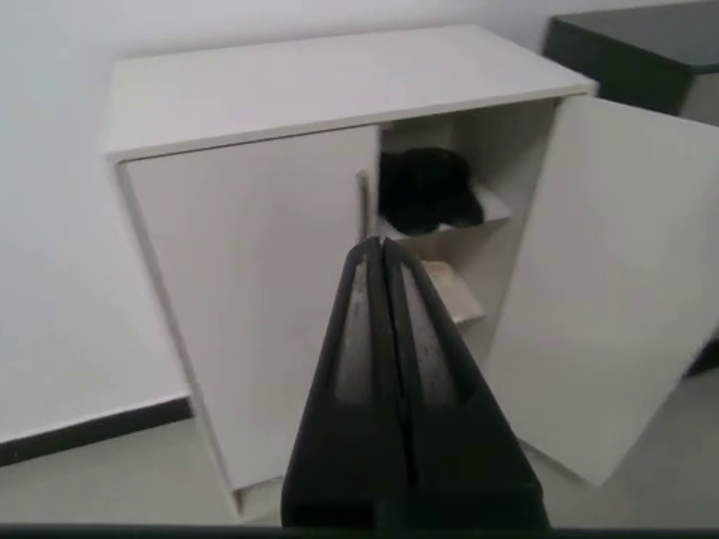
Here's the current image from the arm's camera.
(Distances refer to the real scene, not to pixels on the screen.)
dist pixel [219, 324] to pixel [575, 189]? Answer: They're about 41.8 cm apart.
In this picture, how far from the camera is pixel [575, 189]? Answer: That's 55.5 cm.
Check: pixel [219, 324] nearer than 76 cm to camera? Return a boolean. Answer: true
